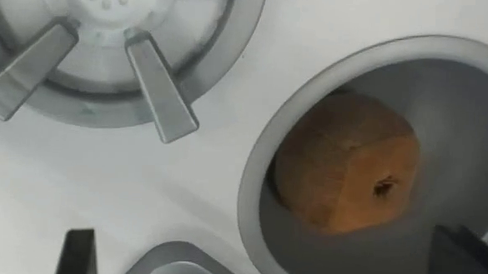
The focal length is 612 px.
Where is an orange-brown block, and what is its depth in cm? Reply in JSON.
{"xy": [356, 168], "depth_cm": 33.3}
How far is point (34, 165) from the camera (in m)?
0.315
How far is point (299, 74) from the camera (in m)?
0.305
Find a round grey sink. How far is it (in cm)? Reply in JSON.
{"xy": [472, 126], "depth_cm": 34.9}
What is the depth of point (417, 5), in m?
0.294
